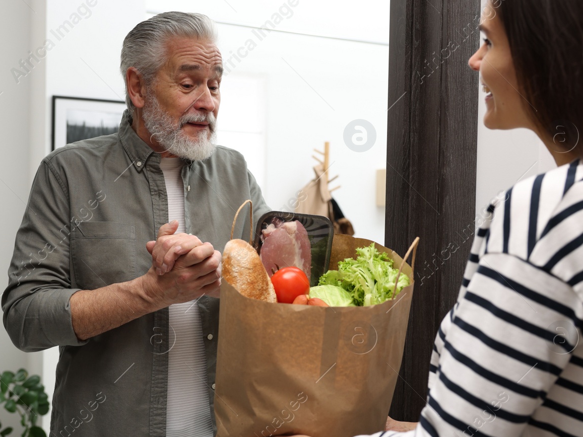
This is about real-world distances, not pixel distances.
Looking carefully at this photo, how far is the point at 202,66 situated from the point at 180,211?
318 millimetres

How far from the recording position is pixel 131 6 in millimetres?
2960

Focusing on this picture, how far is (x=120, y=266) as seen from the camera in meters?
1.22

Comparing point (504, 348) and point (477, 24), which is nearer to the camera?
point (504, 348)

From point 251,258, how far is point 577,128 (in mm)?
439

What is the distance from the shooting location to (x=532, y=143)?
1180 mm

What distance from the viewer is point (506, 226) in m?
0.59

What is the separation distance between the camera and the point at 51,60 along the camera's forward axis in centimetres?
278

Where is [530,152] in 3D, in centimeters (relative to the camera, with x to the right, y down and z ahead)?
(44, -12, 118)

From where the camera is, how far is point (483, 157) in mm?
1254

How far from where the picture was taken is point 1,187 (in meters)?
3.00

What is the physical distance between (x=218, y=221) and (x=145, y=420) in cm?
44

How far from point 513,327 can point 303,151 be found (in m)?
3.73

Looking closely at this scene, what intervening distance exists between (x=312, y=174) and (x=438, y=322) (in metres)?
3.06

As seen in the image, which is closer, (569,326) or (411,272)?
(569,326)

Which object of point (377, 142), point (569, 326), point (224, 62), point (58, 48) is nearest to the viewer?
point (569, 326)

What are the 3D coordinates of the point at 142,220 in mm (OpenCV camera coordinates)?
(-311, 5, 1278)

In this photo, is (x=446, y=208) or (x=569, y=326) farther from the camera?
(x=446, y=208)

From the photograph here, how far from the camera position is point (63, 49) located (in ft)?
9.25

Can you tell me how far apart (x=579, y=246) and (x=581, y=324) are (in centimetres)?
7

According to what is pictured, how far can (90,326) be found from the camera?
3.65ft

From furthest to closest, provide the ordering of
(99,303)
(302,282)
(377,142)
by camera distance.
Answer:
(377,142)
(99,303)
(302,282)

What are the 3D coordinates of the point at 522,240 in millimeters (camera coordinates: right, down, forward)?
(210, 21, 575)
